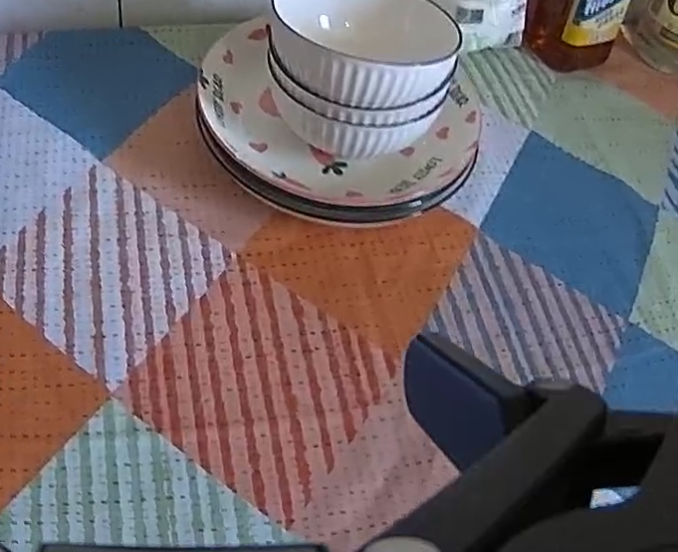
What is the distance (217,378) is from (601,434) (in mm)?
347

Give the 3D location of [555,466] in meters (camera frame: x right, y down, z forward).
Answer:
(0.026, 0.023, 0.085)

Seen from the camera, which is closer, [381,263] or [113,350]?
[113,350]

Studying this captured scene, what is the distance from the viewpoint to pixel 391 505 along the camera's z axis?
1.311ft

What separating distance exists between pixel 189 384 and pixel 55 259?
12.2 cm

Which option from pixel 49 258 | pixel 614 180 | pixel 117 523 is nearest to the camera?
pixel 117 523

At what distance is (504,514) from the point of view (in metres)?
0.076

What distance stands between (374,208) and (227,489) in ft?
0.639

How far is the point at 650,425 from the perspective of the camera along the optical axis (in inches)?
3.76

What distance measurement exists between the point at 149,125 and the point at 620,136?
1.298 ft

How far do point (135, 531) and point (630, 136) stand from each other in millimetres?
502

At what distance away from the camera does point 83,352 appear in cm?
41.7

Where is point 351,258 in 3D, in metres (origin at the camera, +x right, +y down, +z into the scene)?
(0.009, -0.011, 0.491)

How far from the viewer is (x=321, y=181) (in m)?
0.489

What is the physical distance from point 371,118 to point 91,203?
196mm

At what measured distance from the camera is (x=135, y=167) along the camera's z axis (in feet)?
1.645

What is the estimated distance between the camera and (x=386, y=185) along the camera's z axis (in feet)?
1.621

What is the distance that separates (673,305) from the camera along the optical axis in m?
0.515

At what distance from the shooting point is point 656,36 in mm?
663

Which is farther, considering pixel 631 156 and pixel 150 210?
pixel 631 156

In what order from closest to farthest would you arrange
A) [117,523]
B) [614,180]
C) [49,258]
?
[117,523]
[49,258]
[614,180]

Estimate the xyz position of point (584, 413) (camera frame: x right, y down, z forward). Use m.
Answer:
(0.034, 0.019, 0.096)

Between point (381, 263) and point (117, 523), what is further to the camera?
point (381, 263)
